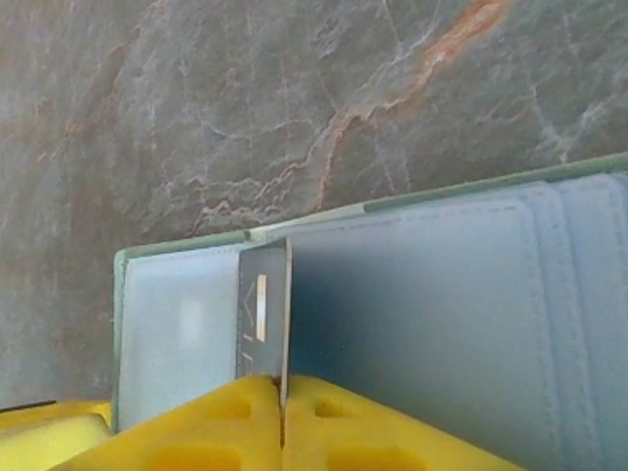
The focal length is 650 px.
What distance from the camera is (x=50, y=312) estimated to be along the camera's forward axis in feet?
0.861

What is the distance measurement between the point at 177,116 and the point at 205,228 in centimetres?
3.7

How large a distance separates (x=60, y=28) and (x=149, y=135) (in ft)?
0.406

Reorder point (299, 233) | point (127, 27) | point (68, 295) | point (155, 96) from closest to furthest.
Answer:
1. point (299, 233)
2. point (155, 96)
3. point (127, 27)
4. point (68, 295)

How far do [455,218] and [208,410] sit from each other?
42 millimetres

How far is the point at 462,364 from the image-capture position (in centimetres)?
8.9

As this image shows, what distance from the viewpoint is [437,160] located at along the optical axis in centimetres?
10.3

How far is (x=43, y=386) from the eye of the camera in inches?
10.42

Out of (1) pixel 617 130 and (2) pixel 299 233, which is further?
(2) pixel 299 233

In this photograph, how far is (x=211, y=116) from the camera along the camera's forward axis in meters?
0.162

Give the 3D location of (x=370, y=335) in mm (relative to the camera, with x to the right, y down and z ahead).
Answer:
(9, 15, 103)

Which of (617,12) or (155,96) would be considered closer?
(617,12)

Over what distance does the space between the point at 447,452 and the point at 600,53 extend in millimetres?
53

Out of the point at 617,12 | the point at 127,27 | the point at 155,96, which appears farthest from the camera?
the point at 127,27

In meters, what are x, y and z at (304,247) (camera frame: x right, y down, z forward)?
(-0.002, 0.002, 0.120)

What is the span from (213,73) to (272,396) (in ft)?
0.332

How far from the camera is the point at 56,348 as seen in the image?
0.832 feet

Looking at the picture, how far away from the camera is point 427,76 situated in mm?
105

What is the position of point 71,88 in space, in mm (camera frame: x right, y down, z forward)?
(-101, -61, 259)

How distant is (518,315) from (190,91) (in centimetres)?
11.8

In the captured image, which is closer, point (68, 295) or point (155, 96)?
point (155, 96)

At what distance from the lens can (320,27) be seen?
12.8 centimetres

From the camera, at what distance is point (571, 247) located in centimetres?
7.9
